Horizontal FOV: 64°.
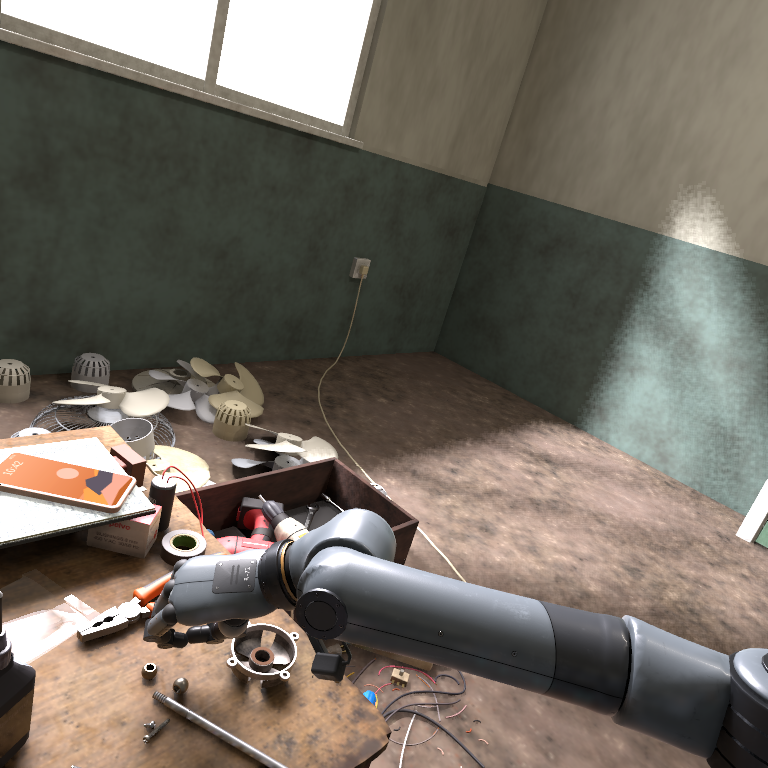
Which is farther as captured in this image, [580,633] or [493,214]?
[493,214]

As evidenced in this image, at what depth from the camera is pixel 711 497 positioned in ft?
8.067

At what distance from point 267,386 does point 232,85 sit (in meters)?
1.011

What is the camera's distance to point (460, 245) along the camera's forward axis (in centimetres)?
308.2

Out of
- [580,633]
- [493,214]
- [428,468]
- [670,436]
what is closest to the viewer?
[580,633]

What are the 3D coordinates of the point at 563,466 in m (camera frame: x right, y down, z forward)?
(0.683, 0.314, 2.337)

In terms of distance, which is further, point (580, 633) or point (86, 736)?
point (86, 736)

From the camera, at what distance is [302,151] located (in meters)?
2.177

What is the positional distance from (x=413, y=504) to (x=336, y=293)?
115.1 cm

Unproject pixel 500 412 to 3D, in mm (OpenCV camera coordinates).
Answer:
(514, 126, 2706)

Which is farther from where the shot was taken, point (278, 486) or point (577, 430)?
point (577, 430)

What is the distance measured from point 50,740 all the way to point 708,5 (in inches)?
115.85

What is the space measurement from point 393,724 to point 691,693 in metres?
0.760

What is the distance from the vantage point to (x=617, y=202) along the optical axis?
2620 mm

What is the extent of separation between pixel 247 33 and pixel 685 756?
7.264 ft

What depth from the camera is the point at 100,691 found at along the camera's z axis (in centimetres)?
60.2

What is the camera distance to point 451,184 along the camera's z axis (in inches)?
111.40

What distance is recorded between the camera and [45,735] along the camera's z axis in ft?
1.799

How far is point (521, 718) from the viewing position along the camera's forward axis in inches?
45.23

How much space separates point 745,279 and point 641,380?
0.548 metres

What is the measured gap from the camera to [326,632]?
48.4cm

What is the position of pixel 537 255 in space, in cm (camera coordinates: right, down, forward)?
(72.0, -60.3, 287.9)

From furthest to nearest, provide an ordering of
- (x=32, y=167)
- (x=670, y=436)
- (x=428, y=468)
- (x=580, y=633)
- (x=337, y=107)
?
(x=670, y=436), (x=337, y=107), (x=428, y=468), (x=32, y=167), (x=580, y=633)
